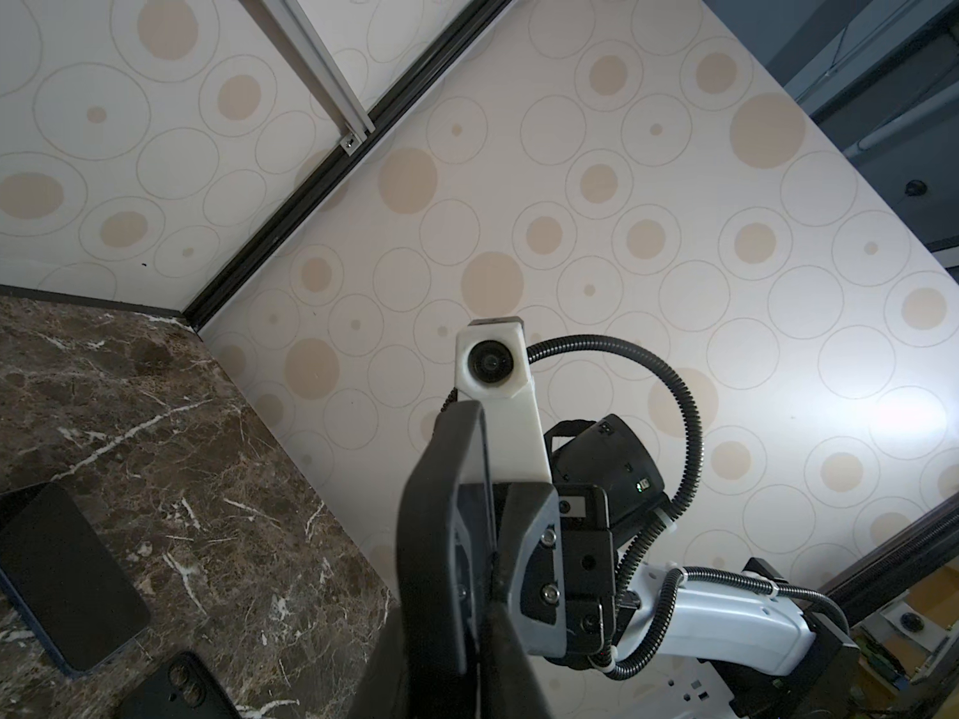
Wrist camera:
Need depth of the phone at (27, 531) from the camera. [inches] roughly 13.2 inches
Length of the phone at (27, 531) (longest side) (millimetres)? roughly 145 millimetres
